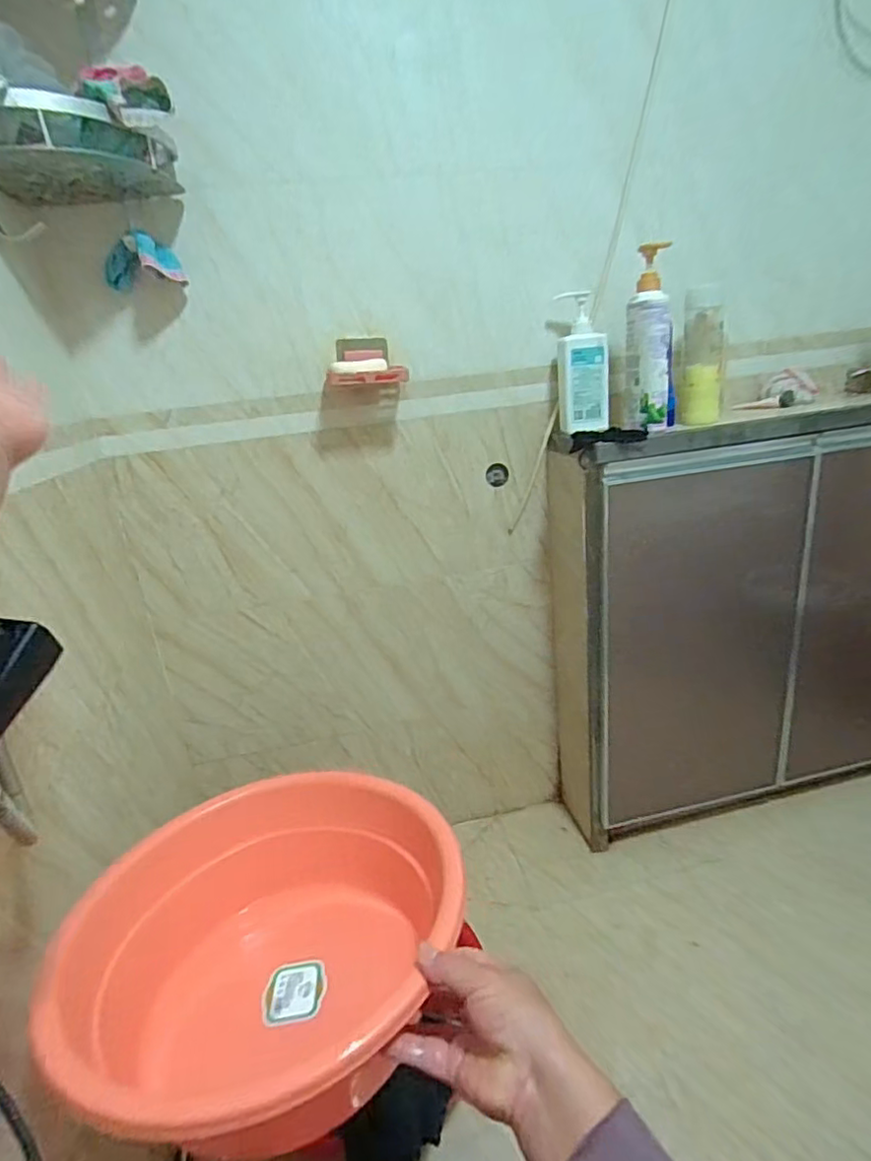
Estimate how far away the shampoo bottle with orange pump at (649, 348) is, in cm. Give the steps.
Edges: (650, 242), (649, 431)
Real size ≈ 29.2 cm
Apparent size = √((650 - 649)² + (431 - 242)²) = 189 px
Focal length ≈ 590 px
Depth = focal length × real size / apparent size = 590 × 29.2 / 189 = 91.2 cm
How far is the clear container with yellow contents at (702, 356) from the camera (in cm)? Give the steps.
Edges: (704, 286), (701, 426)
Real size ≈ 22.3 cm
Apparent size = √((704 - 701)² + (426 - 286)²) = 140 px
Depth = focal length × real size / apparent size = 590 × 22.3 / 140 = 94.0 cm
